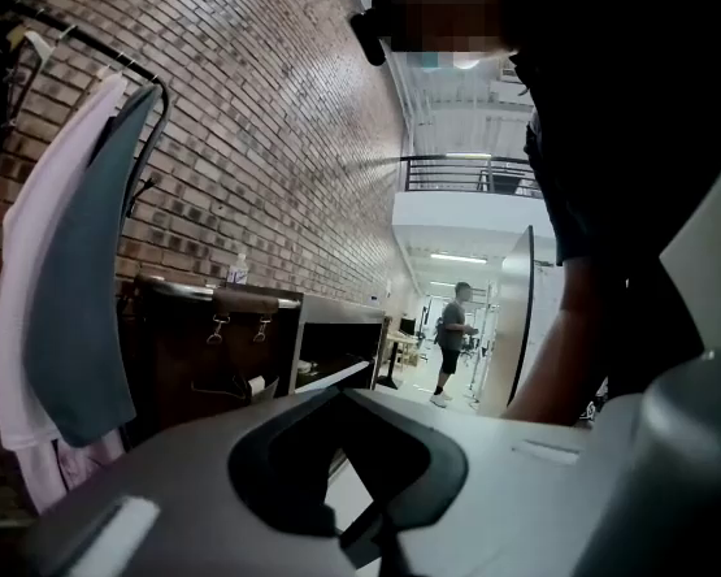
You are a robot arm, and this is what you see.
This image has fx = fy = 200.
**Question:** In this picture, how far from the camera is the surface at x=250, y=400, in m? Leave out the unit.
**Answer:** 0.322

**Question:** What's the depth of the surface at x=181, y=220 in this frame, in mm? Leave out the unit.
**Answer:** 503

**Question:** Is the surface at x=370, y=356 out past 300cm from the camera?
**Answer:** no

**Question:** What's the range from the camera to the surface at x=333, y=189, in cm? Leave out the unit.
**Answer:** 141.6

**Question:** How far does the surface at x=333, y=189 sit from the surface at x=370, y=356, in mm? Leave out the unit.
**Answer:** 1246

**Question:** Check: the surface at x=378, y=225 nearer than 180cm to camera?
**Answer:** no

